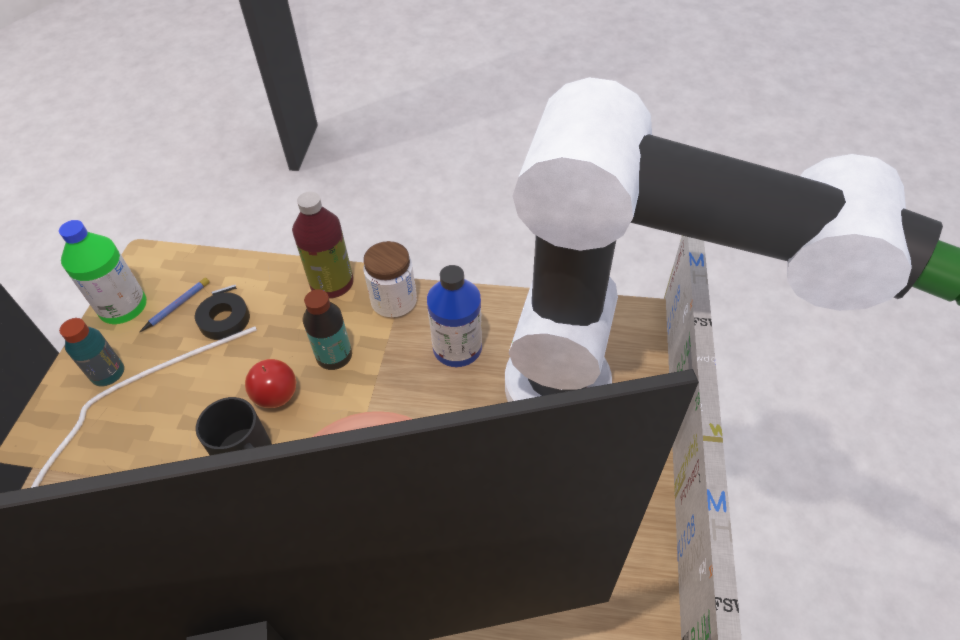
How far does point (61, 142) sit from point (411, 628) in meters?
2.721

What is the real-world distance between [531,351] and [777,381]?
1.400 metres

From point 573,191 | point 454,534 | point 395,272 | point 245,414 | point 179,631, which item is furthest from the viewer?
point 395,272

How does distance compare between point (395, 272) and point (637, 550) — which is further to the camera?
point (395, 272)

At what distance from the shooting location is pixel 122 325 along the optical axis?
1023mm

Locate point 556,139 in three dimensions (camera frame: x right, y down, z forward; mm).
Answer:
(64, -150, 595)

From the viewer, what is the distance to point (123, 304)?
3.292 feet

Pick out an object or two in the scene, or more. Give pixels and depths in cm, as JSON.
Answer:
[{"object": "jar", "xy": [390, 279], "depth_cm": 95.6}]

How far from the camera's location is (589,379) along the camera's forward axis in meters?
0.804

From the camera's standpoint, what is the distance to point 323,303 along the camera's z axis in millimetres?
883

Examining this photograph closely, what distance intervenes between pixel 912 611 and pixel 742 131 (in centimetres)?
169.5

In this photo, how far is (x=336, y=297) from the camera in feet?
3.435

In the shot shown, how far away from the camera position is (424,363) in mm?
973

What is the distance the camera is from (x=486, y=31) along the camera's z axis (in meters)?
3.072

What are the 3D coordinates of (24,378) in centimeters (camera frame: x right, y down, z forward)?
(-83.5, 10.7, 130.9)

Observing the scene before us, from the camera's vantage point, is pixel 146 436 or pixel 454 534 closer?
pixel 454 534

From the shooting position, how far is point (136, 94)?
2.841m

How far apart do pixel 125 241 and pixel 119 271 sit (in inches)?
60.43
